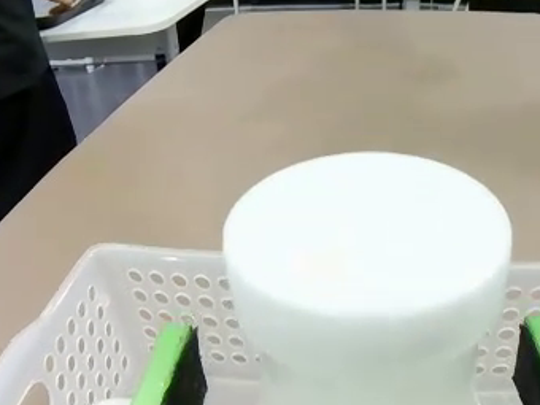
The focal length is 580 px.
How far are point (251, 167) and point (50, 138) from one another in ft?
2.137

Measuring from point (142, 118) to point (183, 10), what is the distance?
23.90 inches

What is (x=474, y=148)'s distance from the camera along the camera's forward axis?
487mm

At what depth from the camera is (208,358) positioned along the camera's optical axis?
289mm

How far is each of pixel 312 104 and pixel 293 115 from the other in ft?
0.105

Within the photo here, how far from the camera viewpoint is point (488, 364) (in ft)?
0.842

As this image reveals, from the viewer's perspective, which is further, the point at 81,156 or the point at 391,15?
the point at 391,15

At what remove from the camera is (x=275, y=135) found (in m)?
0.543

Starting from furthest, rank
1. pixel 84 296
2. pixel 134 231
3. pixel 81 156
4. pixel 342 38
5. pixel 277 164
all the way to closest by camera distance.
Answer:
pixel 342 38
pixel 81 156
pixel 277 164
pixel 134 231
pixel 84 296

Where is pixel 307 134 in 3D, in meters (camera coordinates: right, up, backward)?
(0.035, 0.065, -0.542)

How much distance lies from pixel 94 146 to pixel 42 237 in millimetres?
158

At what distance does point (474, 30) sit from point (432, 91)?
0.936ft

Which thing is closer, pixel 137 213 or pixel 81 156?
pixel 137 213

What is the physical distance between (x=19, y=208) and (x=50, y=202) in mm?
28

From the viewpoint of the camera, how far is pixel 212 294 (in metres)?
0.269

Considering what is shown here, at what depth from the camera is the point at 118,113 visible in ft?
2.115

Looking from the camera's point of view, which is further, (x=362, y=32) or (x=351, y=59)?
(x=362, y=32)

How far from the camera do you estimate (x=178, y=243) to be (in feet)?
1.326

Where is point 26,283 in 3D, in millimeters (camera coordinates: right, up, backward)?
(-172, -57, -377)

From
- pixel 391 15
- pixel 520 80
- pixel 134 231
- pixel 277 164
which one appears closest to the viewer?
pixel 134 231

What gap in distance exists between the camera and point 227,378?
0.959 feet

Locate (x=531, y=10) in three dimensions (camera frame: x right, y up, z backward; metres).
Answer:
(0.875, 0.657, -1.737)

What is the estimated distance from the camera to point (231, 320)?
0.273m
